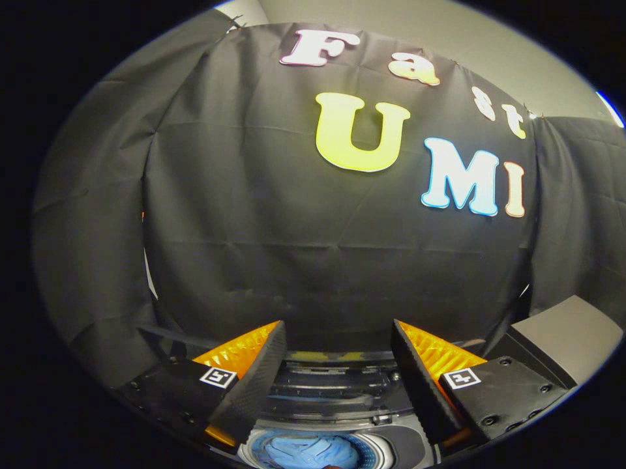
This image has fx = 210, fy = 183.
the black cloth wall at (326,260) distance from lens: 64.6 centimeters
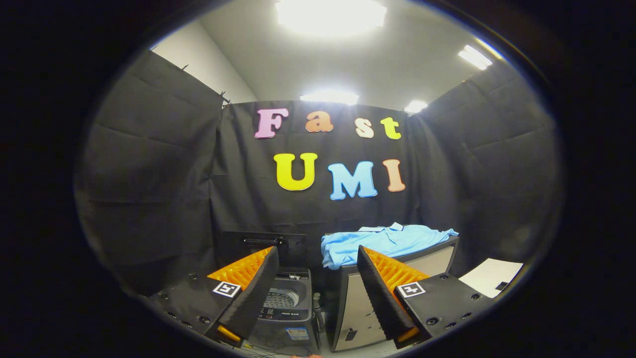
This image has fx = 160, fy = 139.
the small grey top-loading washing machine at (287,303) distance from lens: 48.1 centimeters
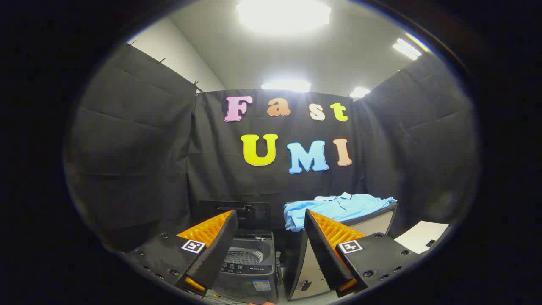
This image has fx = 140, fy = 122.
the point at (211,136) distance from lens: 109.9 centimeters
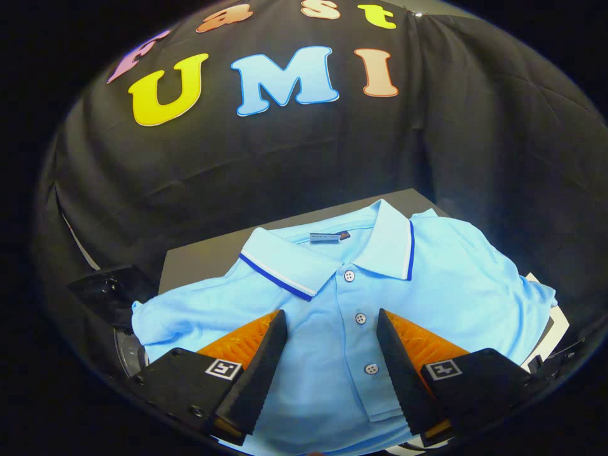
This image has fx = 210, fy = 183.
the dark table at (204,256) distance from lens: 20.7 centimeters
